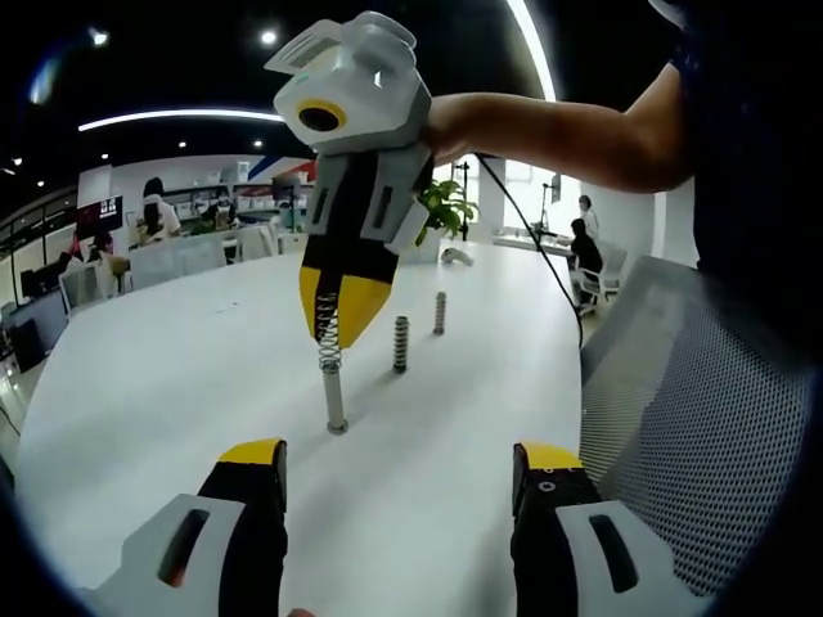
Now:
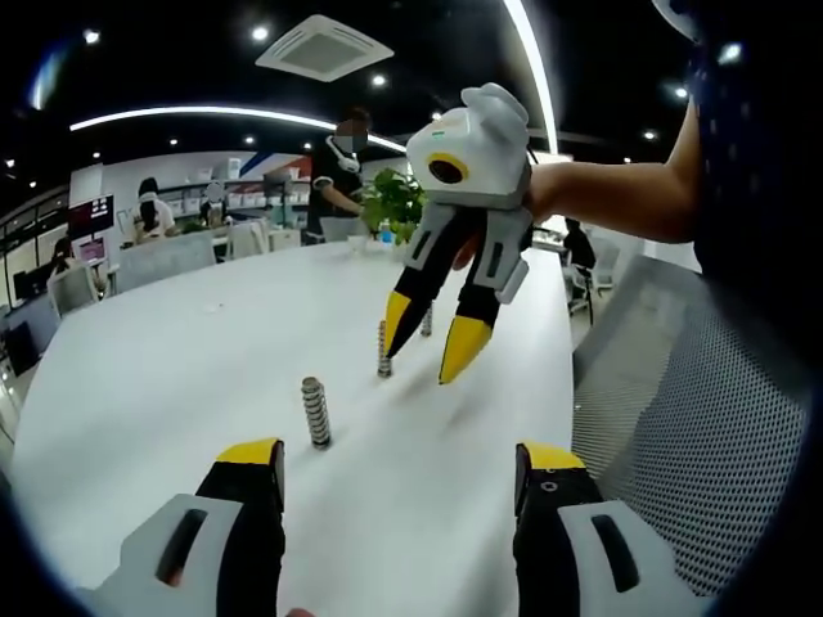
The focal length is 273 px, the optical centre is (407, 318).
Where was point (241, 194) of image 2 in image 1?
[249, 197]
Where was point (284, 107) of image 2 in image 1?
hidden
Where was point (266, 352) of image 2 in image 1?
[277, 351]
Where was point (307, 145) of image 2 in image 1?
hidden
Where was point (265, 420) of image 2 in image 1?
[275, 416]
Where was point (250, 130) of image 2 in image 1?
[258, 134]
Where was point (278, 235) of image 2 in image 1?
[287, 239]
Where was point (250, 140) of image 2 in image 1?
[258, 144]
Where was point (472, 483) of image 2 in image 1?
[479, 479]
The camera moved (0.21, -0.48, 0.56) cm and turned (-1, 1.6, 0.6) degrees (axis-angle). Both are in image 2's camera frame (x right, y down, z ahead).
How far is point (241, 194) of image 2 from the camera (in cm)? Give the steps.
In image 1: (249, 197)
Lens distortion: too large to triangulate
Depth: about 365.1 cm
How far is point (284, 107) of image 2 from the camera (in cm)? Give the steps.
In image 1: hidden, so can't triangulate
Depth: about 286.1 cm
